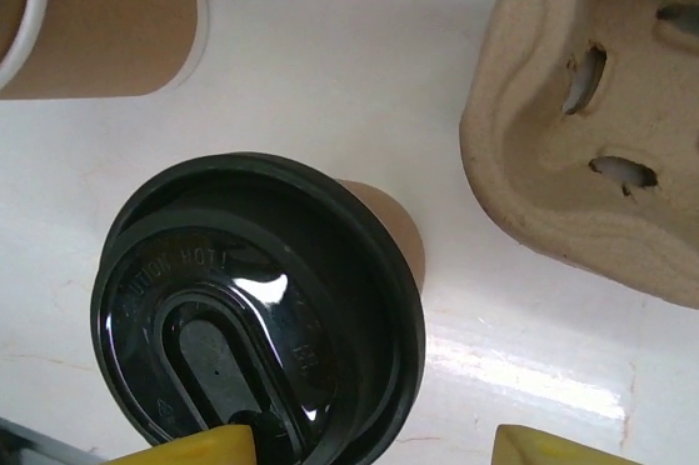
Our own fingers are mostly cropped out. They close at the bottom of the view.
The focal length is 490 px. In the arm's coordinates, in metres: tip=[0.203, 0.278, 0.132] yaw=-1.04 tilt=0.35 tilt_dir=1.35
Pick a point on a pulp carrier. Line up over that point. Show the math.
Pulp carrier: pixel (595, 200)
Where the gripper would land: (401, 393)
Offset right in the image ≈ 0.046 m
Offset up in the image ≈ 0.043 m
Image right, in the arm's axes = (cos(yaw), sin(yaw)) = (cos(-1.04), sin(-1.04)) = (0.506, -0.862)
Image up, in the arm's axes = (-sin(yaw), cos(yaw)) = (0.862, 0.506)
Move = offset right × image right + offset up × image up = 0.046 × (0.506, -0.862) + 0.043 × (0.862, 0.506) = (0.060, -0.018) m
Goal = tip + move = (0.203, 0.278) + (0.060, -0.018) = (0.263, 0.260) m
Distance to move = √(0.060² + (-0.018)²) = 0.063 m
Already lined up (within 0.02 m)? 0.063 ≥ 0.02, so no
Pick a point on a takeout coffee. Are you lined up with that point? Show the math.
Takeout coffee: pixel (259, 338)
Where the gripper would land: (401, 393)
Offset right in the image ≈ -0.028 m
Offset up in the image ≈ 0.017 m
Image right, in the arm's axes = (cos(yaw), sin(yaw)) = (cos(-1.04), sin(-1.04)) = (0.506, -0.862)
Image up, in the arm's axes = (-sin(yaw), cos(yaw)) = (0.862, 0.506)
Move = offset right × image right + offset up × image up = -0.028 × (0.506, -0.862) + 0.017 × (0.862, 0.506) = (0.000, 0.033) m
Goal = tip + move = (0.203, 0.278) + (0.000, 0.033) = (0.203, 0.311) m
Distance to move = √(0.000² + 0.033²) = 0.033 m
Lined up (within 0.02 m)? 0.033 ≥ 0.02, so no
